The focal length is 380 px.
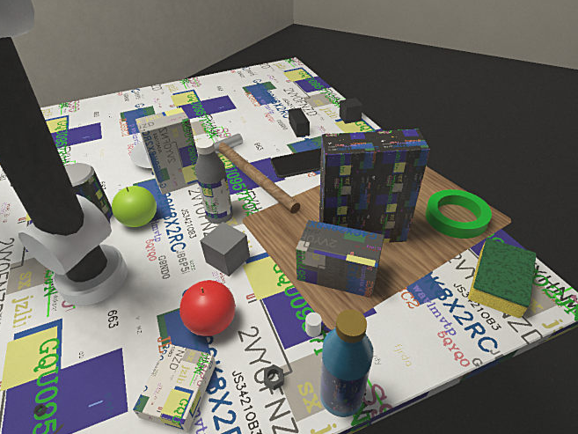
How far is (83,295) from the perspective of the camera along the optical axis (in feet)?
1.92

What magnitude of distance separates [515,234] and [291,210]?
59.76 inches

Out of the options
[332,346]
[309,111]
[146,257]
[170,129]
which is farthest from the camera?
[309,111]

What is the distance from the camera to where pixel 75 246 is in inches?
21.33

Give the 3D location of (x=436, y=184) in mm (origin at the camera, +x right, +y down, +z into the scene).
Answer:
(308, -68, 805)

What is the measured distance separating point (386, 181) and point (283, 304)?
9.78 inches

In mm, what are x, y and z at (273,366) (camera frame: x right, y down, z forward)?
(-21, 200, 510)

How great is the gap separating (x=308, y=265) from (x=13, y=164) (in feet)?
1.33

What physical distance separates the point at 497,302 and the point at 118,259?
0.60m

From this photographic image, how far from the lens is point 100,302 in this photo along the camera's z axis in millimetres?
612

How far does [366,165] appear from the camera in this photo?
57.1 cm

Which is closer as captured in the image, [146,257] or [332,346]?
[332,346]

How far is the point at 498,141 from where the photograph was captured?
241.4 cm

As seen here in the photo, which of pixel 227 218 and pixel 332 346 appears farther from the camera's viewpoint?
pixel 227 218

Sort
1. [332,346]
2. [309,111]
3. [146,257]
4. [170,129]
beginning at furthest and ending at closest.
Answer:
[309,111] > [170,129] > [146,257] > [332,346]

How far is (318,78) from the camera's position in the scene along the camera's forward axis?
1.22 metres

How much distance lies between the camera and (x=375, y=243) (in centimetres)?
58.3

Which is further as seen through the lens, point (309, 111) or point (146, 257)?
point (309, 111)

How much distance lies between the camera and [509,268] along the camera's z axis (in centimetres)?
59.3

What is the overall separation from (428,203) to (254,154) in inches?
16.22

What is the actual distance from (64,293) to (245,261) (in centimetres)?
28.7

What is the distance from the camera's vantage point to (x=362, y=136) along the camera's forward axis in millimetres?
587

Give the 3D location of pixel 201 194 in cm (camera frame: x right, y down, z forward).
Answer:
(-16.0, -4.2, 69.9)
